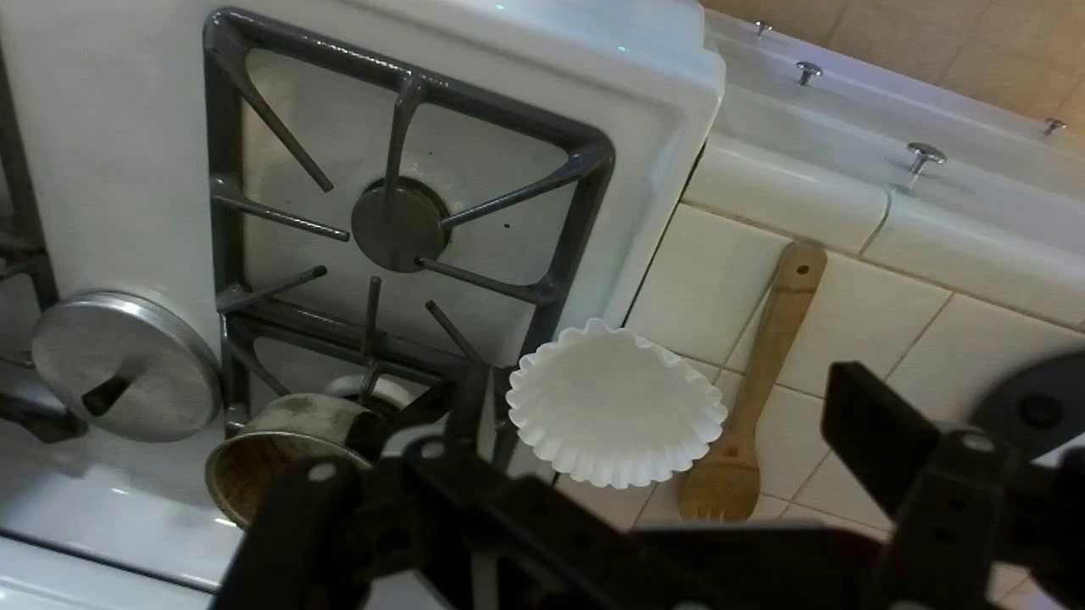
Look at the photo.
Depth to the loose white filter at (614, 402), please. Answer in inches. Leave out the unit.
19.2
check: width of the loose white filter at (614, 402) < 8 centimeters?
No
